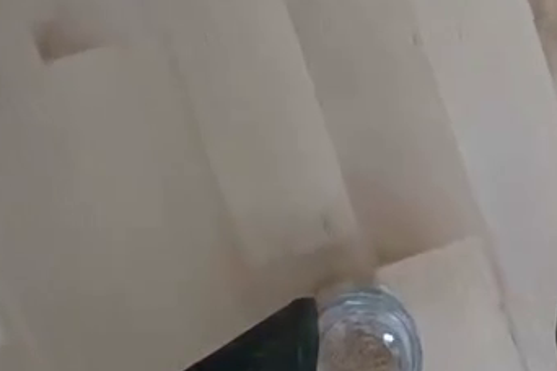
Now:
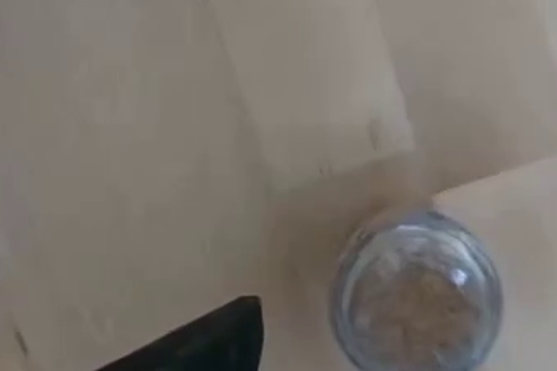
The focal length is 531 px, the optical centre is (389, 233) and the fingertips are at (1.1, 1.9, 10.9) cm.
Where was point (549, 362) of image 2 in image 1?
out of view
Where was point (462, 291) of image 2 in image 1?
[390, 349]
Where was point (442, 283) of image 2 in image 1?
[375, 344]
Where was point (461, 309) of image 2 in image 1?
[390, 362]
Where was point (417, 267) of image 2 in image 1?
[358, 333]
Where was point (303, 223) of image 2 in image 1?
[270, 292]
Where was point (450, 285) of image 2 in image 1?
[381, 345]
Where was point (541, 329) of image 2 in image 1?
[459, 370]
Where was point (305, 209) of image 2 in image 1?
[271, 280]
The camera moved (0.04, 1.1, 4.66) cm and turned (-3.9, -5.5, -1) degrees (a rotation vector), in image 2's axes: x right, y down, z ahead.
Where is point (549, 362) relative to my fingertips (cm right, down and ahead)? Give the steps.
Same point in image 1: out of view, so can't triangulate
Estimated depth ≈ 17.2 cm
Right of the camera = (x − centre x) × depth / focal length = (549 − 389) × 17.2 / 531 = 5.2 cm
Down from the camera = (y − centre y) × depth / focal length = (362 − 233) × 17.2 / 531 = 4.2 cm
Offset = (right, down, depth) − fingertips = (5.2, 4.2, 17.2) − (1.1, 1.9, 10.9) = (4.1, 2.3, 6.3) cm
Would the fingertips close on that exact spot? no
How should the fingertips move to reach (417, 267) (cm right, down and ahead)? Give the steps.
Same point in image 1: (358, 333)
Lens distortion: small
Without the rotation = (358, 333) rotated by (3.9, 5.5, 1) degrees = (408, 296)
Parallax in y = 296 − 267 = 29 px
Pixels from centre = 296 − 233 = 63 px
Depth = (focal length × move down − pixels from centre × move ahead) / parallax = (531 × 1.1 − 63 × 4.66) / 29 = (584.1 − 293.58) / 29 = 290.52 / 29 = 10.0 cm
Right of the camera = (x − centre x) × depth / focal length = (417 − 389) × 10.0 / 531 = 0.5 cm
Down from the camera = (y − centre y) × depth / focal length = (267 − 233) × 10.0 / 531 = 0.6 cm
Offset = (right, down, depth) − fingertips = (0.5, 0.6, 10.0) − (1.1, 1.9, 10.9) = (-0.6, -1.3, -0.9) cm
Would the fingertips close on that exact spot? maybe
